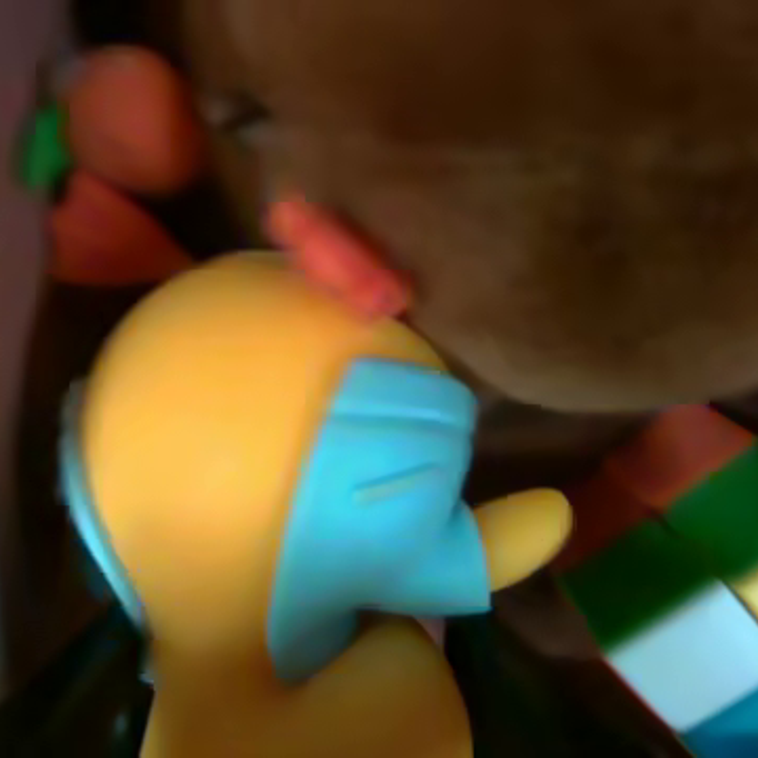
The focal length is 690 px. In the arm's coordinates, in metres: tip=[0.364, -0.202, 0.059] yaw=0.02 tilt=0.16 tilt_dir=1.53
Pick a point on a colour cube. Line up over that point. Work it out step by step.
Colour cube: at (756, 580)
Spot straight below the gripper: (298, 621)
Gap right in the picture ≈ 0.078 m
Gap up in the picture ≈ -0.007 m (as if seen from straight overhead; perspective puts the point's pixel above the landing spot)
Picture right, in the arm's axes = (cos(yaw), sin(yaw)) = (cos(0.02), sin(0.02)) = (1.000, 0.020)
Picture up, in the arm's axes = (-sin(yaw), cos(yaw)) = (-0.020, 1.000)
Move = gap right × picture right + gap up × picture up = 0.078 × (1.000, 0.020) + (-0.007) × (-0.020, 1.000) = (0.078, -0.005) m
New position = tip + move = (0.364, -0.202) + (0.078, -0.005) = (0.442, -0.207) m
Length of the move = √(0.078² + (-0.005)²) = 0.078 m
Lined up to begin with (within 0.02 m)? 0.078 ≥ 0.02, so no
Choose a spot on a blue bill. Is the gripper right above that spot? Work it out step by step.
Blue bill: at (373, 502)
Spot straight below the gripper: (298, 621)
Gap right in the picture ≈ 0.007 m
Gap up in the picture ≈ 0.025 m
Picture right, in the arm's axes = (cos(yaw), sin(yaw)) = (cos(0.02), sin(0.02)) = (1.000, 0.020)
Picture up, in the arm's axes = (-sin(yaw), cos(yaw)) = (-0.020, 1.000)
Move = gap right × picture right + gap up × picture up = 0.007 × (1.000, 0.020) + 0.025 × (-0.020, 1.000) = (0.007, 0.025) m
New position = tip + move = (0.364, -0.202) + (0.007, 0.025) = (0.371, -0.177) m
Length of the move = √(0.007² + 0.025²) = 0.026 m
Lined up (within 0.02 m)? 0.026 ≥ 0.02, so no
